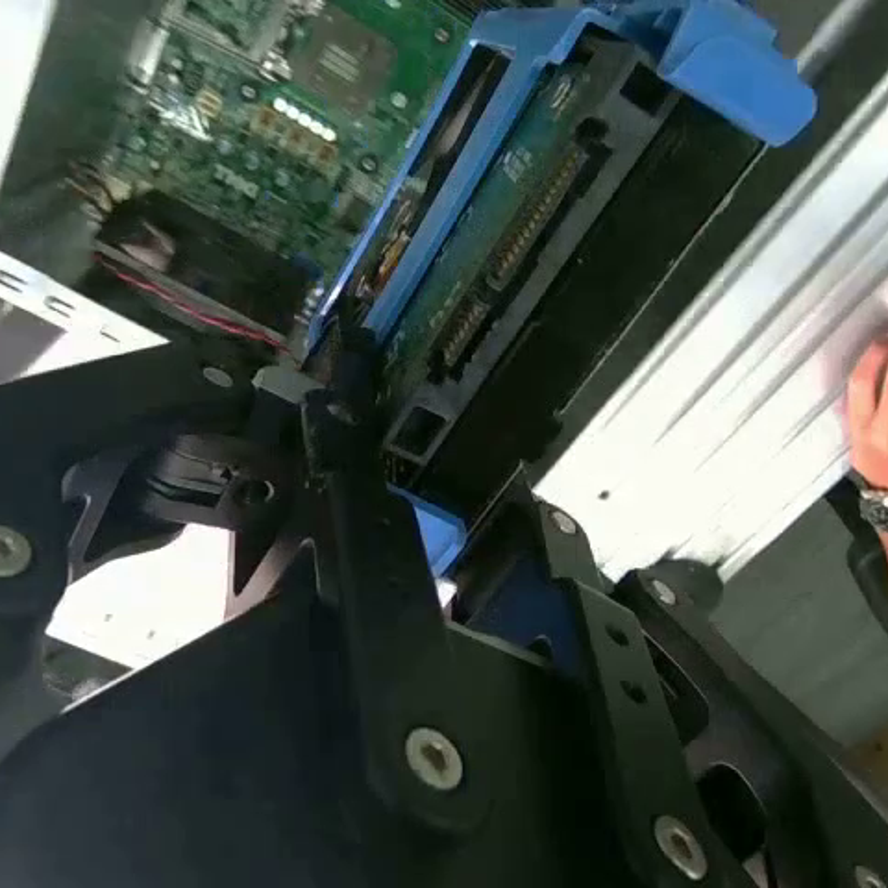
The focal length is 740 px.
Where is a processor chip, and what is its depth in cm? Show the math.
Position in the image: (345, 60)
Edges: (308, 39), (383, 86)
Span in the image = √((383 − 308)² + (86 − 39)²) = 89 px
Actual span ≈ 4.6 cm
Depth = focal length × actual span / span in the image = 740 × 4.6 / 89 = 38.2 cm
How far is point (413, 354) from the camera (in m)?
0.12
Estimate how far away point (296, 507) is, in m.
0.10
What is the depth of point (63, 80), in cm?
29.8
